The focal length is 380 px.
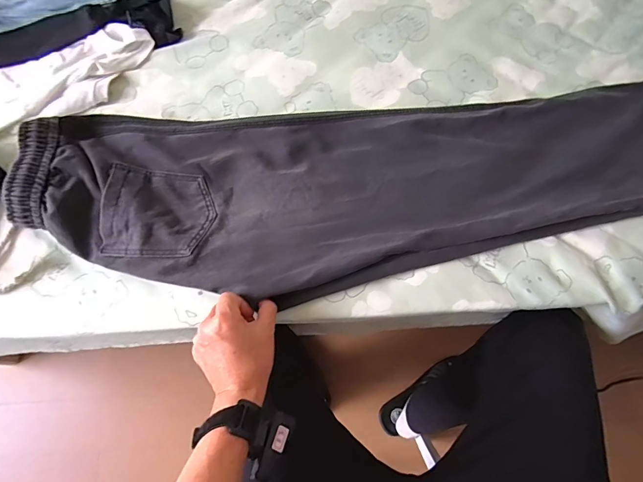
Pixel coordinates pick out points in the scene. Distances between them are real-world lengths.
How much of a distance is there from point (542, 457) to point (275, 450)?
38.8 cm

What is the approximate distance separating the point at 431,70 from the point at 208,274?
502 millimetres

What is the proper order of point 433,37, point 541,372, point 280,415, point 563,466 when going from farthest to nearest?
point 433,37 → point 541,372 → point 563,466 → point 280,415

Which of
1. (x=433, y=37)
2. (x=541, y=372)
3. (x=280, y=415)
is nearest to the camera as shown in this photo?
(x=280, y=415)

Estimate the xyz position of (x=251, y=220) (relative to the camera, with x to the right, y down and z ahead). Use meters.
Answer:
(-0.099, -0.030, 0.541)

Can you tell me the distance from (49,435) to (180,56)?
3.304 feet

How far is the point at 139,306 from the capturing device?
1.764ft

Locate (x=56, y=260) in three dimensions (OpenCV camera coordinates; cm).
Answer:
(-38.2, 2.9, 56.1)

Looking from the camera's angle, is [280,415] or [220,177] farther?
[220,177]

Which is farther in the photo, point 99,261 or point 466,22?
point 466,22

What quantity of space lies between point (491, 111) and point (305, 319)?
43.0 cm

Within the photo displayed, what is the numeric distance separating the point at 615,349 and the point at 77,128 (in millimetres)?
1078

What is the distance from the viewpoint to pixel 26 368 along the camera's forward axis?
107.3cm

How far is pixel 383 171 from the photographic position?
1.837 ft

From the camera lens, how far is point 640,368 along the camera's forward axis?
72.4cm

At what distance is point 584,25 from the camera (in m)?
0.669

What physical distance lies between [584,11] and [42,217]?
3.173ft

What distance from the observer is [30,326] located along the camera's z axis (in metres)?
0.538

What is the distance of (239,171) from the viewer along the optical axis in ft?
1.869

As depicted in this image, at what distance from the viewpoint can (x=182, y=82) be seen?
66.9cm

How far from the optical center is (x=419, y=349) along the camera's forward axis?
106.1 cm

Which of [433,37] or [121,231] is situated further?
[433,37]

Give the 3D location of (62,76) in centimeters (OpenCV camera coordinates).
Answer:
(-44.4, -28.4, 66.7)
